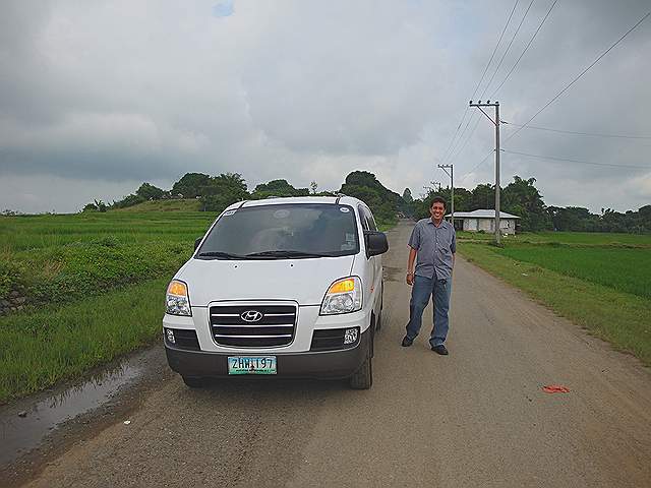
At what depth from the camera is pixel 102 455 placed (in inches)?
149

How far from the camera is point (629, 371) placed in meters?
5.94

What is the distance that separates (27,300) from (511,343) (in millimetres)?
7775

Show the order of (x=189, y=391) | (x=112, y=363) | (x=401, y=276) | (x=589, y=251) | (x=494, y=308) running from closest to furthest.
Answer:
(x=189, y=391)
(x=112, y=363)
(x=494, y=308)
(x=401, y=276)
(x=589, y=251)

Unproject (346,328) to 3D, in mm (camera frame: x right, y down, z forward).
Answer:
(177, 719, 4625)

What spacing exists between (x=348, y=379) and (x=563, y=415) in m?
1.89

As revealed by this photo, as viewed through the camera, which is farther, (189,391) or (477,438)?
(189,391)

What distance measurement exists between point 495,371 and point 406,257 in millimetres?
17873

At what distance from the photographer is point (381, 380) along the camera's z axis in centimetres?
546

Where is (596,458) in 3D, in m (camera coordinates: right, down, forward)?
(1.84, 1.45, 3.71)

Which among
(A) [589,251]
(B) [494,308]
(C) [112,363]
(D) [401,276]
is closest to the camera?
(C) [112,363]

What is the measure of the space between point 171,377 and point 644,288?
47.0ft

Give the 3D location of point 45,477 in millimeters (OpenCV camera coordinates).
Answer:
(-1783, 1486, 3477)

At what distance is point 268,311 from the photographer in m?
4.50

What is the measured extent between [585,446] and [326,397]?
2.13m

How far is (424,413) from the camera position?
14.9 ft

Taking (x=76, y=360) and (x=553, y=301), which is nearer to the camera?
(x=76, y=360)

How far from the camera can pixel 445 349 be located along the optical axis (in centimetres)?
657

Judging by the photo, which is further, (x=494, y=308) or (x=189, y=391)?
(x=494, y=308)

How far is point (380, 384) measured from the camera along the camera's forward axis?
5.32 meters

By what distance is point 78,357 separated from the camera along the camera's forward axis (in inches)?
238

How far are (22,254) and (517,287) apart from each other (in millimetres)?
11876

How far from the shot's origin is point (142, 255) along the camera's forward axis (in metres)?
14.5
